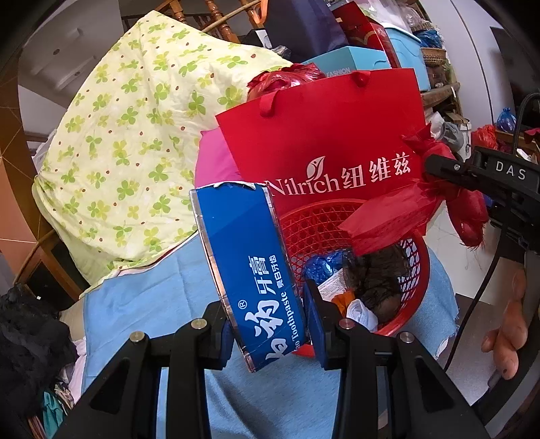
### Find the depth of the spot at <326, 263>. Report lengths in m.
0.317 m, roughly.

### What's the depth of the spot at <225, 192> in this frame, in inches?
About 3.5 in.

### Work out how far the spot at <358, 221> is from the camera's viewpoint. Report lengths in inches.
Around 4.8 in.

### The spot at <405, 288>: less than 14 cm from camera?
nope

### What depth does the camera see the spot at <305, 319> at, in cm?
I'd say 10.0 cm.

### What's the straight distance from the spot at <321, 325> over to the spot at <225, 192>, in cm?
Estimated: 7.1 cm.

